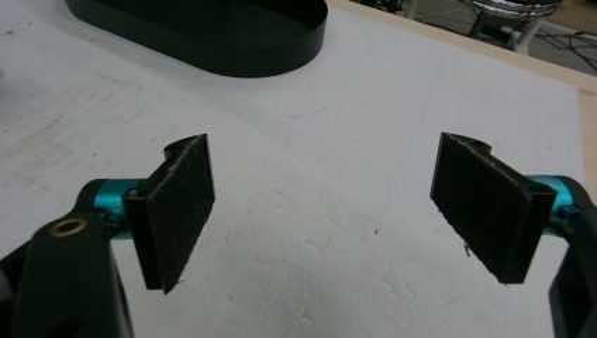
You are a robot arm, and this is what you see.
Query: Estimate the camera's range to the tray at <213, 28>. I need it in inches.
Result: 12.2 inches
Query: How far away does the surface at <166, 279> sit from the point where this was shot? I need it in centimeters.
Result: 7.7 centimeters
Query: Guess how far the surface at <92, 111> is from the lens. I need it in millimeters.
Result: 225 millimeters
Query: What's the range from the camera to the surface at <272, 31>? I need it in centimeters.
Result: 31.6 centimeters
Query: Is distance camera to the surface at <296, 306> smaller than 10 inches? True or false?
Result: True
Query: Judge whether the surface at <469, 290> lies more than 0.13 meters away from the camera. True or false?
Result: True
